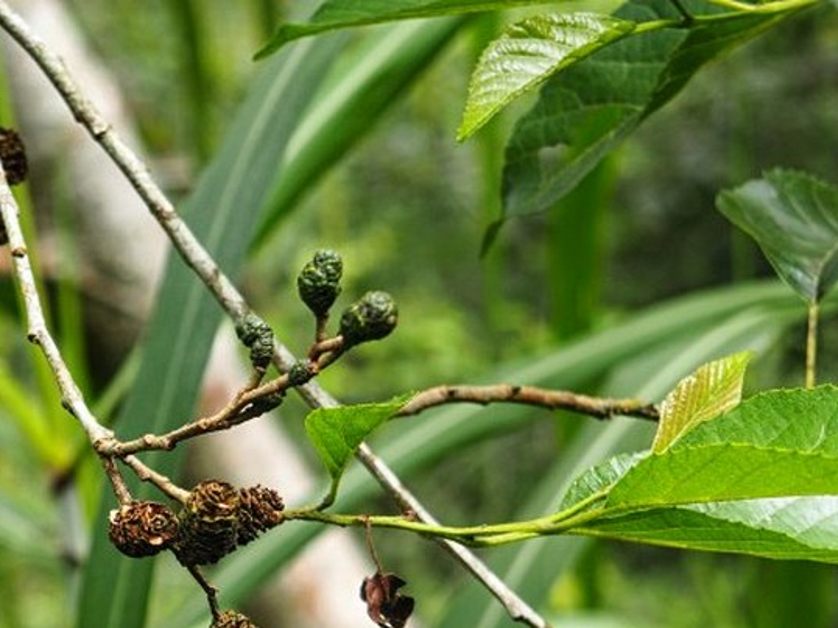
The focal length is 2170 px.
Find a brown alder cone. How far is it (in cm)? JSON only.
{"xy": [142, 529], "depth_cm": 44.3}
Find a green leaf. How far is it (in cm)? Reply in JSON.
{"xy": [533, 59], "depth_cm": 49.2}
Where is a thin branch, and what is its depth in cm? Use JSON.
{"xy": [528, 399], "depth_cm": 53.0}
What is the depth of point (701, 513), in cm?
44.6
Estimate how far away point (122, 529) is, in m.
0.44
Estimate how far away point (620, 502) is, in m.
0.45
